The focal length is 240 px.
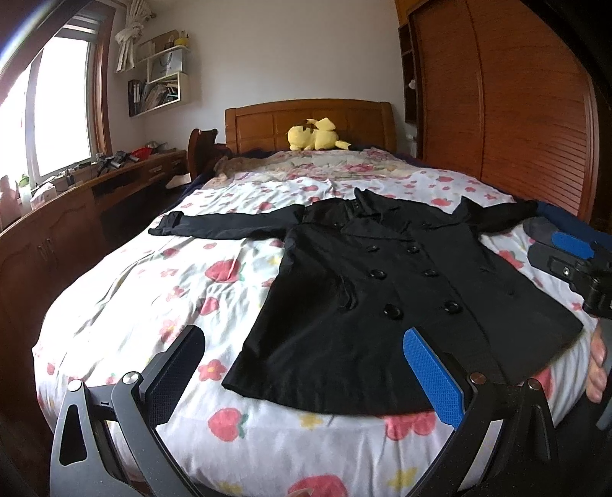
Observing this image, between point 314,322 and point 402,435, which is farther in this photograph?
point 314,322

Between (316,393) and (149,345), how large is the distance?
168 mm

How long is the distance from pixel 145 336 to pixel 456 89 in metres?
1.380

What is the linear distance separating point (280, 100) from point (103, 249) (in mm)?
1614

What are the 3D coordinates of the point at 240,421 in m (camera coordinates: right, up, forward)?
(-0.044, -0.112, 0.131)

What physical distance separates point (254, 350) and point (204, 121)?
207.7 centimetres

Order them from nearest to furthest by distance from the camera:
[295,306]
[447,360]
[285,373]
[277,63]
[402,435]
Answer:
[447,360] < [402,435] < [285,373] < [295,306] < [277,63]

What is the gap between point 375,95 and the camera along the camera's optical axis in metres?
1.549

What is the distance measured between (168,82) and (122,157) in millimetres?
1033

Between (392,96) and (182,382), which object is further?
(392,96)

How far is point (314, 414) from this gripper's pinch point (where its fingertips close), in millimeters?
72

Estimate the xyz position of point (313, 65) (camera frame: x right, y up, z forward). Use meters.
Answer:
(0.068, 1.530, 1.445)

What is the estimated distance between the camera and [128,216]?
99.7 centimetres

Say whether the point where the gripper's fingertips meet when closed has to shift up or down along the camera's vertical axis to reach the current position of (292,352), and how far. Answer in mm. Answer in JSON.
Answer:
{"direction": "down", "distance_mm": 42}

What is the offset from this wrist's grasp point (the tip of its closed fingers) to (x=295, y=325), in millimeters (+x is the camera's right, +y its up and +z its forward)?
(-8, -27, 79)

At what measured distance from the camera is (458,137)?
0.863m

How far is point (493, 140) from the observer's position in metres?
0.637

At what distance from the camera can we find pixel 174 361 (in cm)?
7.2

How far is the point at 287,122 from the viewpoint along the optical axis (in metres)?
1.603

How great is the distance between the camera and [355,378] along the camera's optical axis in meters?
0.158

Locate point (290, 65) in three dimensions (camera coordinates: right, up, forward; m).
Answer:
(-0.115, 1.529, 1.447)

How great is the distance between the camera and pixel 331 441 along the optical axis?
0.385 ft

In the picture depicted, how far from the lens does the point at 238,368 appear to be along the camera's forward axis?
166 millimetres

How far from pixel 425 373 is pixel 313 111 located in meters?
1.882

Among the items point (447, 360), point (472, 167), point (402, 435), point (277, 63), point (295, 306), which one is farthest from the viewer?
point (277, 63)

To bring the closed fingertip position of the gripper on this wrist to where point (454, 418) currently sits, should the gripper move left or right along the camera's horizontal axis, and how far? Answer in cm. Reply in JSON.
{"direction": "right", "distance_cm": 4.7}

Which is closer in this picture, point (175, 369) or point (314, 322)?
point (175, 369)
